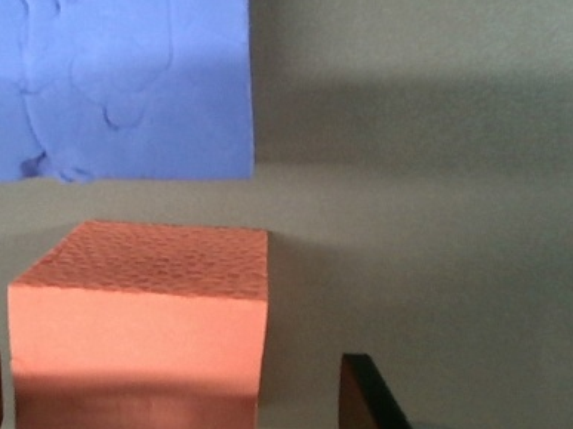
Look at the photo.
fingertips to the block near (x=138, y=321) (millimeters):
49
